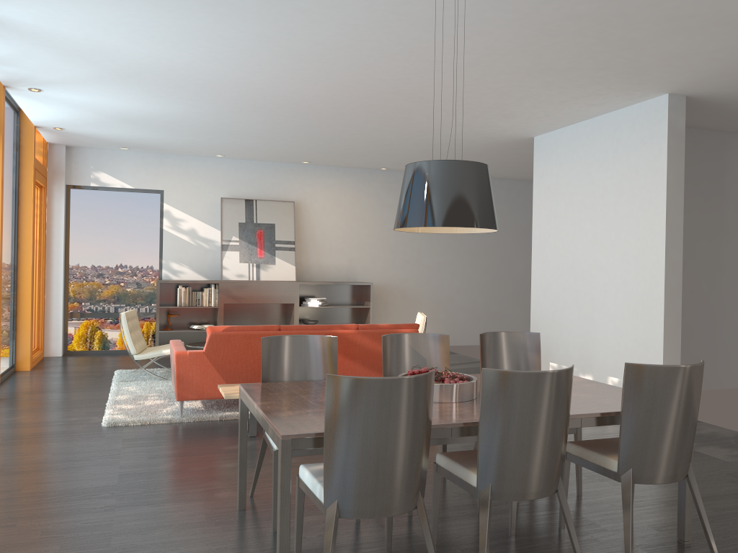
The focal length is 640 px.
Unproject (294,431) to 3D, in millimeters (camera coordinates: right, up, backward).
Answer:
(-306, -660, -2620)

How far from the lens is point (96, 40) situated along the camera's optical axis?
5.04 metres

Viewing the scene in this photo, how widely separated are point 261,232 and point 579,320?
5283 millimetres

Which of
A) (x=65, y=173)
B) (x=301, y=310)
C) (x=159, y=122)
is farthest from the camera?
(x=301, y=310)

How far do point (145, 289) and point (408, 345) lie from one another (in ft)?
22.9

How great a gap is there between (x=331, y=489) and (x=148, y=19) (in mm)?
3651

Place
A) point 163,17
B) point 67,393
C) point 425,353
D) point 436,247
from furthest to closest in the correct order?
1. point 436,247
2. point 67,393
3. point 163,17
4. point 425,353

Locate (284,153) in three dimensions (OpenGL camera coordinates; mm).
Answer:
(-1299, 1811, -9805)

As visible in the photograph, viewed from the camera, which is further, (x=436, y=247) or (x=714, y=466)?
(x=436, y=247)

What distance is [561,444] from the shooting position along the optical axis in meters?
2.85

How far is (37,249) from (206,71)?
498 cm

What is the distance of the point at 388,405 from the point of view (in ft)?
8.16

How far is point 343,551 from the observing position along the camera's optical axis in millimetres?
3119

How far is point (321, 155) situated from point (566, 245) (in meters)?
4.17

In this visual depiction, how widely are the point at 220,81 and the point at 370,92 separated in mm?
1455

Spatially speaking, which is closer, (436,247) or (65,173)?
(65,173)

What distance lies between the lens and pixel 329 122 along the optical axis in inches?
304

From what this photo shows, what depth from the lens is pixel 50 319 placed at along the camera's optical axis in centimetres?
945

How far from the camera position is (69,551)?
3071mm

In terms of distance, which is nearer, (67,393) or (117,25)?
(117,25)

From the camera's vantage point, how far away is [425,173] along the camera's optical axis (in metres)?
3.27

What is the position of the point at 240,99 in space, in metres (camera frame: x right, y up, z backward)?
(-1.36, 1.81, -6.73)

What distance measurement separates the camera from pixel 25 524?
11.1 ft
